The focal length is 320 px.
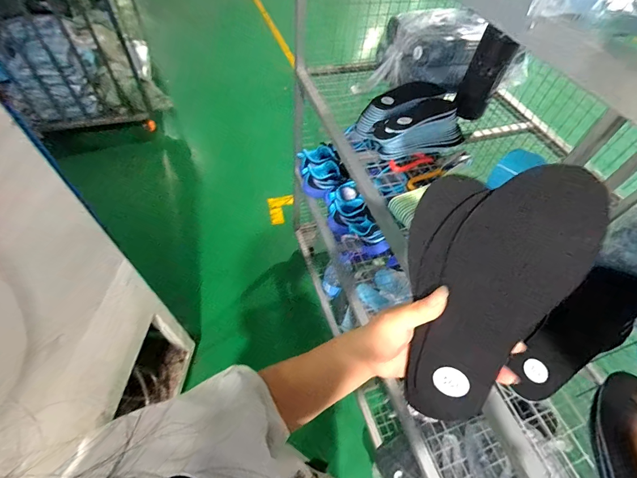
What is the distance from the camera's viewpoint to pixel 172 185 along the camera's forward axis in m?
2.031

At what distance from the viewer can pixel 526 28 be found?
0.864 ft

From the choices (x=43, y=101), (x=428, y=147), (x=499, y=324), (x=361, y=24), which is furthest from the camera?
(x=43, y=101)

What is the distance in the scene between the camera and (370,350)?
29.0 centimetres

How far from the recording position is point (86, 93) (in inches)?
71.65

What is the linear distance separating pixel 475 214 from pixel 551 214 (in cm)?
4.6

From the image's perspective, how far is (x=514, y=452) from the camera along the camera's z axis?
1.298 feet

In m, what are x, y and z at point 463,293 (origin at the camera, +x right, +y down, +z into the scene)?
(0.113, 0.043, 0.250)

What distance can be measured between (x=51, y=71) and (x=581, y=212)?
222.5cm

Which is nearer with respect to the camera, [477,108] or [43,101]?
[477,108]

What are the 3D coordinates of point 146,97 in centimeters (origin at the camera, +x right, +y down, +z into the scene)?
(-108.1, -89.2, 200.9)

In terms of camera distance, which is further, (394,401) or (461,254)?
(394,401)

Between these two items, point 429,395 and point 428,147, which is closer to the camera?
point 429,395

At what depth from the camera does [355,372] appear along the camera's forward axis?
31.4cm

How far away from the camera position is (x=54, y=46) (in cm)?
164.3

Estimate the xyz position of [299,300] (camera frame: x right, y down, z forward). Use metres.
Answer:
(-0.084, 0.273, 1.422)

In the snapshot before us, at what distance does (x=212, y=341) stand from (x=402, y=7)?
1.318 metres

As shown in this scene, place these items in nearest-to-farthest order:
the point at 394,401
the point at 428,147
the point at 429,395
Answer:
the point at 429,395
the point at 428,147
the point at 394,401

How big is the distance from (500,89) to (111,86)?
83.73 inches

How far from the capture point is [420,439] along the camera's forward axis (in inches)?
28.22

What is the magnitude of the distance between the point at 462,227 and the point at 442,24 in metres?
0.778

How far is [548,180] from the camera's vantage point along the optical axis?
0.708 ft

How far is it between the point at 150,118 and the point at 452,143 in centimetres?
195.4
